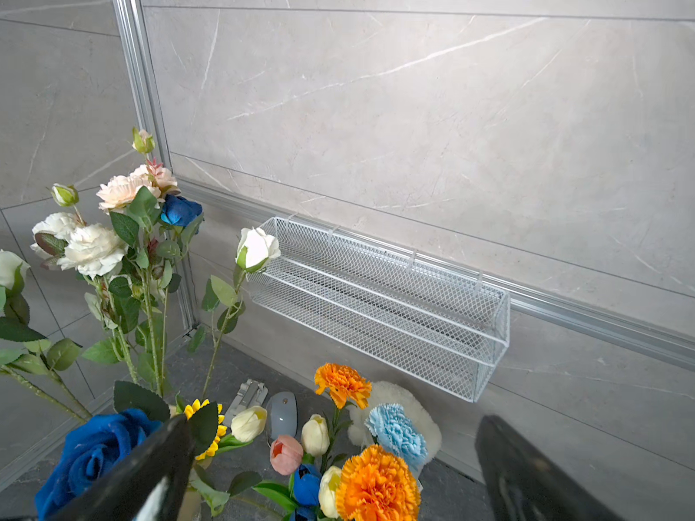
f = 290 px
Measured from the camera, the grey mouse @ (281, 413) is 58.9 cm away.
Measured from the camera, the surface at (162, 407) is 22.2 cm away.
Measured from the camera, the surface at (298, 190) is 56.2 cm away.
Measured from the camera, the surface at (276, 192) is 58.6 cm away.
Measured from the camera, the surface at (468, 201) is 43.1 cm away.
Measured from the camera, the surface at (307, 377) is 77.1 cm away.
